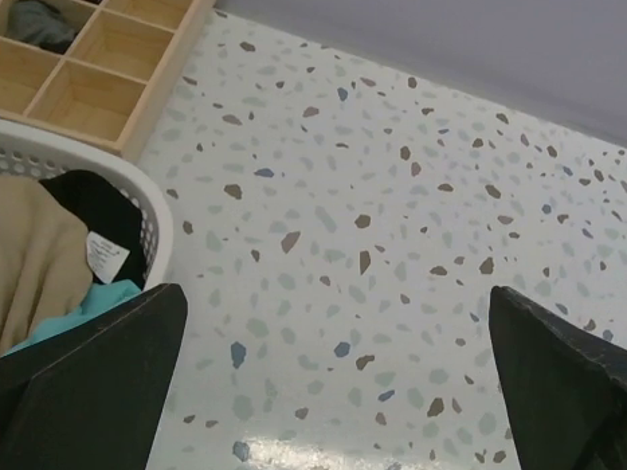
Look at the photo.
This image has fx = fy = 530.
Prompt: At what distance from the camera does the white basket at (85, 157) appear in millimetres? Use a full sentence.
Response: The camera's distance to the white basket at (85, 157) comes out to 395 millimeters.

Prompt: How far is the white basket at (85, 157) away from the spot at pixel (505, 386) in millimetres? Answer in a sentence.
Response: In the real scene, the white basket at (85, 157) and the spot at pixel (505, 386) are separated by 354 millimeters, point to point.

Prompt: What's the distance from my viewpoint to the spot at pixel (257, 144) in millimetres? Answer in a sentence.
Response: The camera sees the spot at pixel (257, 144) at a depth of 547 millimeters.

Prompt: Please report the distance between the lens and the spot at pixel (565, 199). (Unit: millimetres) Answer in a sentence.
Response: From the viewpoint of this photo, the spot at pixel (565, 199) is 614 millimeters away.

